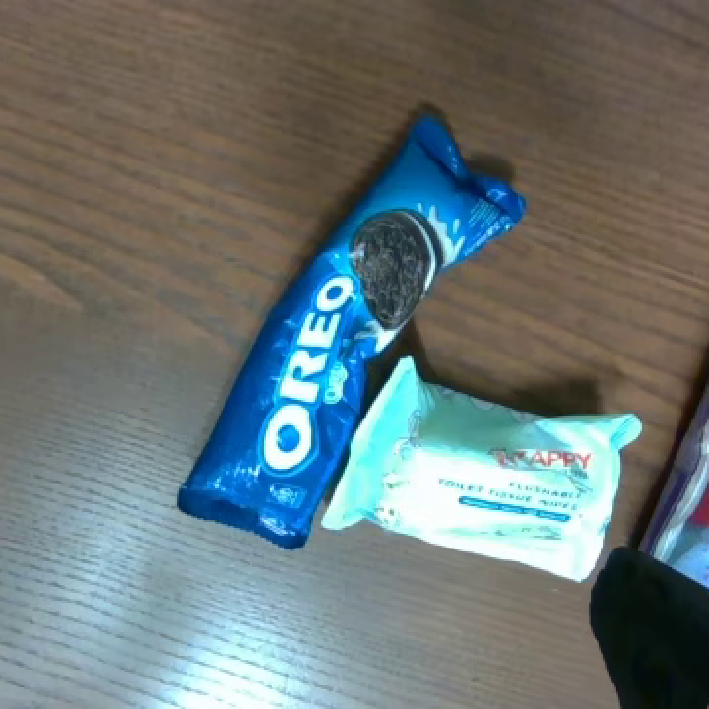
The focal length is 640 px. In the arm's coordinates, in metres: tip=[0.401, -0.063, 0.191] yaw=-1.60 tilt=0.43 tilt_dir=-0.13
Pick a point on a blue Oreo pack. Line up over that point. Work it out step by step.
Blue Oreo pack: at (436, 209)
Where the gripper would land: (266, 423)
Offset right in the image: about 0.068 m
Offset up in the image: about 0.089 m
Image right, in the arm's axes = (cos(yaw), sin(yaw)) = (cos(-1.60), sin(-1.60)) = (-0.029, -1.000)
Image up, in the arm's axes = (-sin(yaw), cos(yaw)) = (1.000, -0.029)
Move = offset right * image right + offset up * image up = 0.068 * (-0.029, -1.000) + 0.089 * (1.000, -0.029) = (0.087, -0.071) m
New position = tip + move = (0.401, -0.063) + (0.087, -0.071) = (0.488, -0.134) m
Length of the move = sqrt(0.087^2 + (-0.071)^2) = 0.112 m
Lined up to begin with (within 0.02 m)? 0.112 >= 0.02, so no
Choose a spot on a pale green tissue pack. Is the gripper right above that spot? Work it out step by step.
Pale green tissue pack: at (475, 475)
Where the gripper would land: (266, 423)
Offset right in the image: about 0.086 m
Offset up in the image: about -0.019 m
Image right, in the arm's axes = (cos(yaw), sin(yaw)) = (cos(-1.60), sin(-1.60)) = (-0.029, -1.000)
Image up, in the arm's axes = (-sin(yaw), cos(yaw)) = (1.000, -0.029)
Move = offset right * image right + offset up * image up = 0.086 * (-0.029, -1.000) + (-0.019) * (1.000, -0.029) = (-0.021, -0.085) m
New position = tip + move = (0.401, -0.063) + (-0.021, -0.085) = (0.380, -0.148) m
Length of the move = sqrt((-0.021)^2 + (-0.085)^2) = 0.088 m
Lined up (within 0.02 m)? 0.088 >= 0.02, so no
